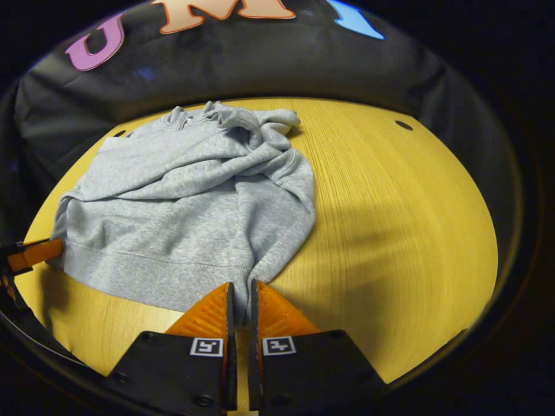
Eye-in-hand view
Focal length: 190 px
<question>I'm trying to figure out if pixel (126,320) or pixel (132,163) is closer to the camera. Which?</question>
<answer>Pixel (126,320) is closer.</answer>
<question>Is pixel (122,243) at less than 66 millimeters from the camera? True or false?</question>
<answer>False.</answer>
<question>Work out how far pixel (277,333) is from the camera's viewpoint.</question>
<answer>Roughly 76 millimeters.</answer>
<question>Compute the depth of pixel (200,235) in camera coordinates.</question>
<answer>Roughly 170 millimeters.</answer>
<question>Is it more than 400 millimeters from the camera to pixel (337,278)? True or false?</question>
<answer>False.</answer>
